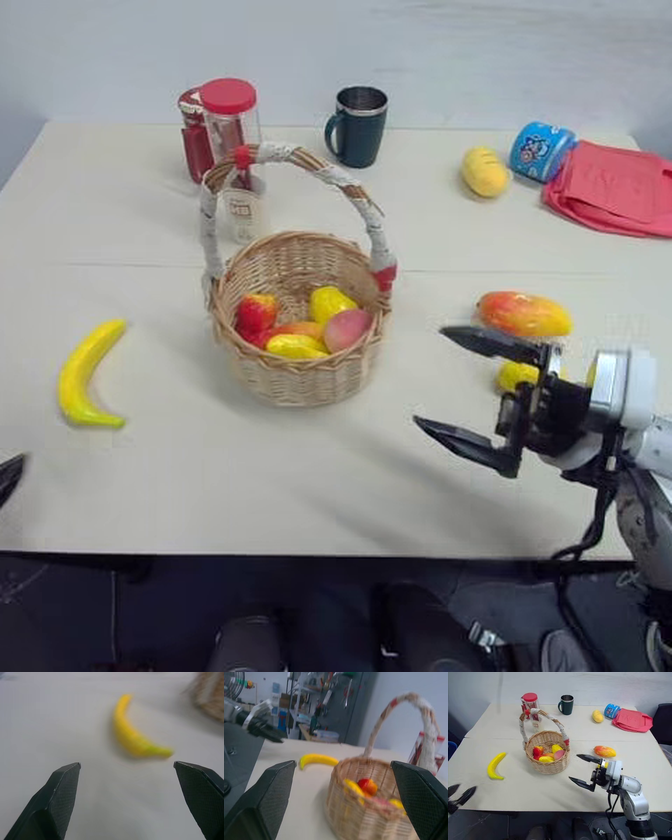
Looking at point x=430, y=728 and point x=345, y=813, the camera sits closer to point x=430, y=728.
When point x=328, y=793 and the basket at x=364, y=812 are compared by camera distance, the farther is point x=328, y=793.
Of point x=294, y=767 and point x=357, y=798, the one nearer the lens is point x=294, y=767.
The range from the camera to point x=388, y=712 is 264 mm.
